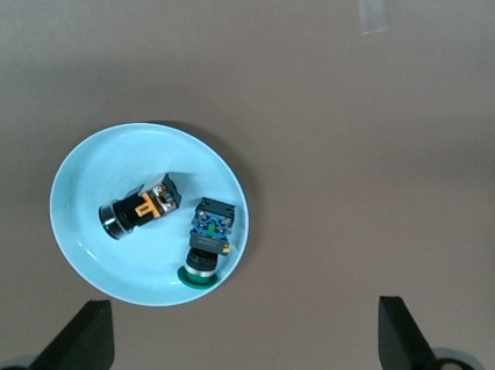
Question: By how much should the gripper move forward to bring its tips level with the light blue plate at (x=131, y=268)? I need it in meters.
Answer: roughly 0.279 m

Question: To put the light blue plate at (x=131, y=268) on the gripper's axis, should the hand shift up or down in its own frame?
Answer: down

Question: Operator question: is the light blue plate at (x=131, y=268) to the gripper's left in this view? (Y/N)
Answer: Y

